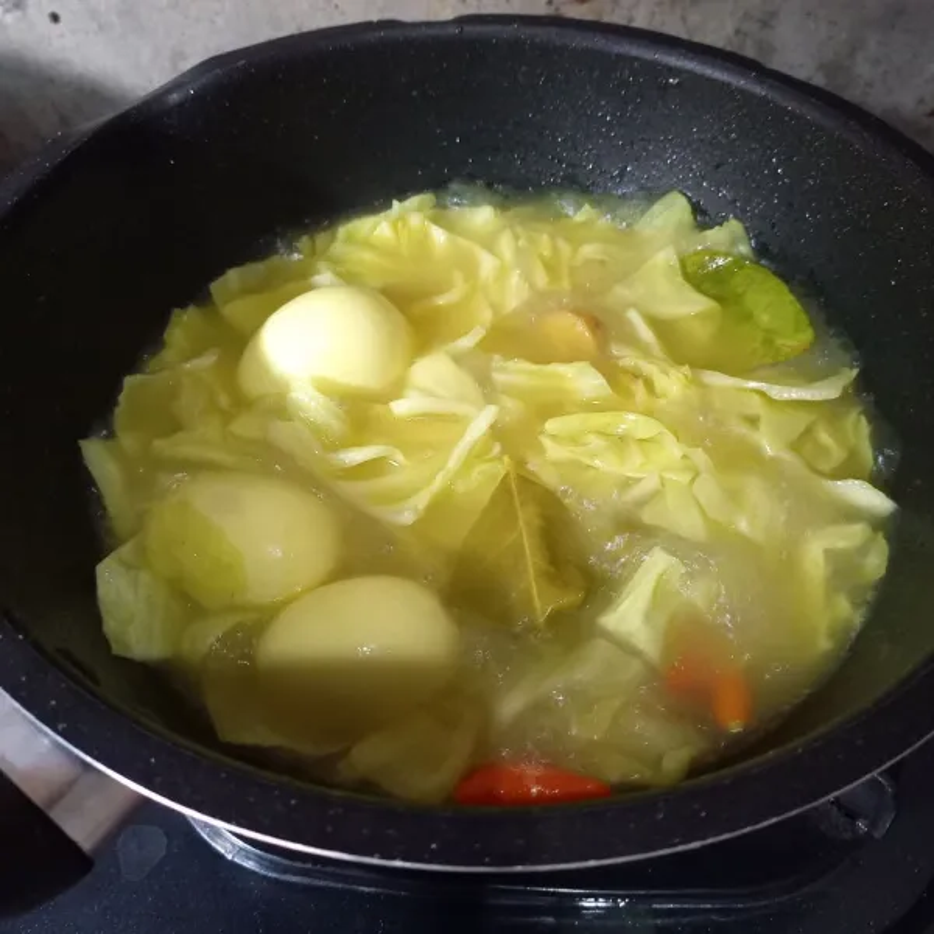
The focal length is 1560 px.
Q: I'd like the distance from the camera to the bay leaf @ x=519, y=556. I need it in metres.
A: Roughly 0.41 m from the viewpoint.
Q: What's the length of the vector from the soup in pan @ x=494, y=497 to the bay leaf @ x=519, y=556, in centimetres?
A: It's about 2 cm.
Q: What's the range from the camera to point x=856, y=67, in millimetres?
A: 473 mm.
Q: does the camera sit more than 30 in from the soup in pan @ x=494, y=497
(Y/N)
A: N
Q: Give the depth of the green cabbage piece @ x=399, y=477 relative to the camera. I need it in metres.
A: Looks like 0.44 m.
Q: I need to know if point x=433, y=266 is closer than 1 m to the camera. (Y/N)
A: Y
